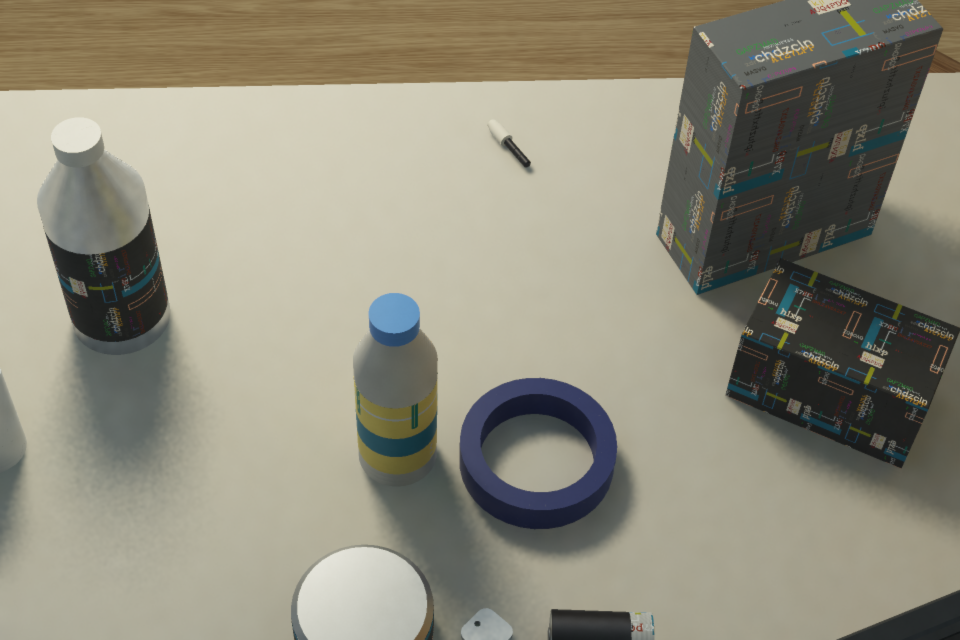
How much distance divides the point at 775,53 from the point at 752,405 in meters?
0.240

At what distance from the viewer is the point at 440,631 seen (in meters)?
0.953

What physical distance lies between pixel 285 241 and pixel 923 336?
454 mm

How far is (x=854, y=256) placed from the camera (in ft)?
3.759

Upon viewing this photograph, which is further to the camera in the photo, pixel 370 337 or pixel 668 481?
pixel 668 481

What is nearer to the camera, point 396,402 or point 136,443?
point 396,402

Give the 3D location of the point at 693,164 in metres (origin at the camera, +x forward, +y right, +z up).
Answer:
(1.055, 0.145, 0.105)

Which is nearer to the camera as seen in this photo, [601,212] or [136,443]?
[136,443]

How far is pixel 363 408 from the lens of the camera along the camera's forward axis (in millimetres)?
958

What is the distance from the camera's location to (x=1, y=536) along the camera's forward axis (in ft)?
3.228

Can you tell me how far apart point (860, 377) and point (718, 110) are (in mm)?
193

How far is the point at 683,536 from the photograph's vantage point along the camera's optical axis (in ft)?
3.274

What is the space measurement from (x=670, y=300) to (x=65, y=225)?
1.389 ft

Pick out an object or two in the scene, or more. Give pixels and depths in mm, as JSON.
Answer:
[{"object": "box", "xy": [789, 132], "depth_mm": 1013}]

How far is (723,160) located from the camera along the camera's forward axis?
1011mm

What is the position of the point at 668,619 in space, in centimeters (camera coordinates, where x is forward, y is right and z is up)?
(96.2, 11.7, -18.5)

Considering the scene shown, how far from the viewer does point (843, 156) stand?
3.482 ft

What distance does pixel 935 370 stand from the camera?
0.995 m
